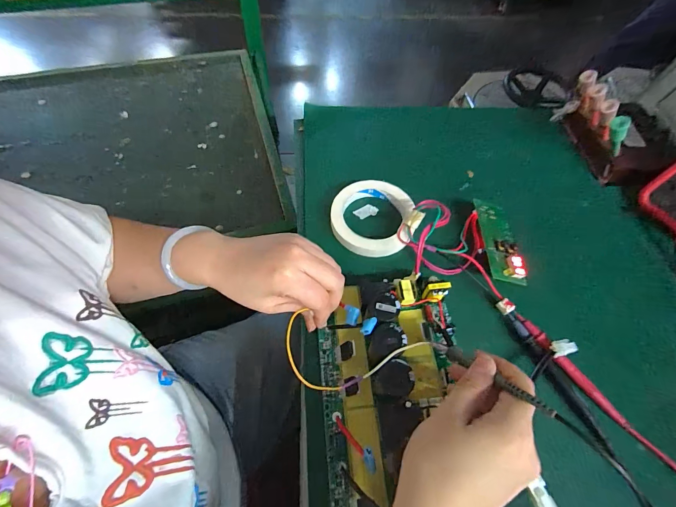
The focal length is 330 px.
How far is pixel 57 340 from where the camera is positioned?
8.58 inches

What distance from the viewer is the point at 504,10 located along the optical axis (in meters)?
2.151

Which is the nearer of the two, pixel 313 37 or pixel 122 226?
pixel 122 226

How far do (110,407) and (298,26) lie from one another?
7.761 feet

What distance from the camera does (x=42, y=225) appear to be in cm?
25.4

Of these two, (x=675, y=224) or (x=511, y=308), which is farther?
(x=675, y=224)

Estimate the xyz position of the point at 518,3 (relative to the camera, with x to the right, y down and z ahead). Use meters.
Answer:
(1.149, -1.584, 2.102)

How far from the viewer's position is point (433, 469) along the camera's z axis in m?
0.198

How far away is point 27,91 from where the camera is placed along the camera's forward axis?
69.5 centimetres

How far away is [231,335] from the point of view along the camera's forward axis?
552 millimetres

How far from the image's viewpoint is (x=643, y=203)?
1.383 feet

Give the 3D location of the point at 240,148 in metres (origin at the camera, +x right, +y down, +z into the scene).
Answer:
(-0.189, -0.203, 0.643)

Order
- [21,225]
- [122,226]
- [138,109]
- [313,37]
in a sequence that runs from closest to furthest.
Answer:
[21,225], [122,226], [138,109], [313,37]

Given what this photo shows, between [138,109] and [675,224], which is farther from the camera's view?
[138,109]

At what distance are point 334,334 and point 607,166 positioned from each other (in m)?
0.426

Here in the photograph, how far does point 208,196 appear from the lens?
587 millimetres

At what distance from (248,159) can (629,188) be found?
601mm

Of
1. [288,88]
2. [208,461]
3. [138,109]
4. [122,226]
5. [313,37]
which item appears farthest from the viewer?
[313,37]

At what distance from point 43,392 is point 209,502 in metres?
0.181

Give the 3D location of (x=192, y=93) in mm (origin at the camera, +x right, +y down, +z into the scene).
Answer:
(-316, -346, 719)

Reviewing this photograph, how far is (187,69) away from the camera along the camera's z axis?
2.496ft

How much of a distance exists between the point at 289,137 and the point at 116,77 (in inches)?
32.54
